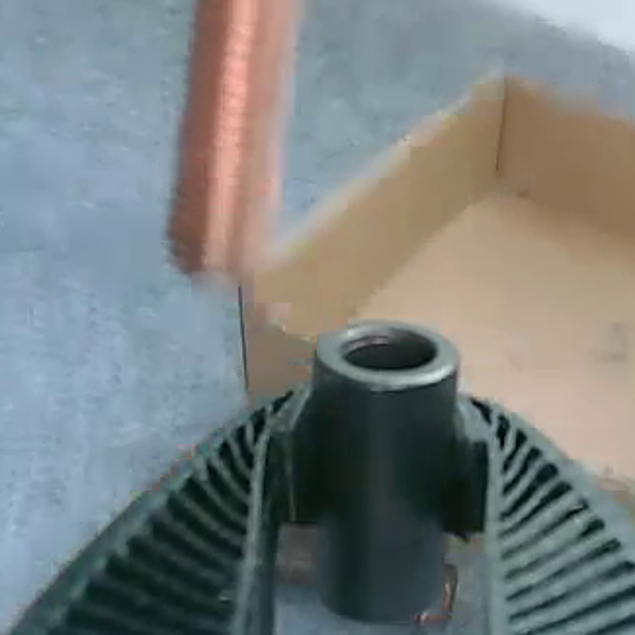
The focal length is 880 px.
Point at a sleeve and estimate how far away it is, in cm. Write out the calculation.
Position in the image: (381, 456)
Edges: (384, 321), (384, 622)
Apparent size = 622 - 321 = 301 px
True size ≈ 3.9 cm
Distance = focal length * true size / apparent size = 880 * 3.9 / 301 = 11.4 cm
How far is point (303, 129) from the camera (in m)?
0.401
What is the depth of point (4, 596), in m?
0.219
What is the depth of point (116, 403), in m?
0.268
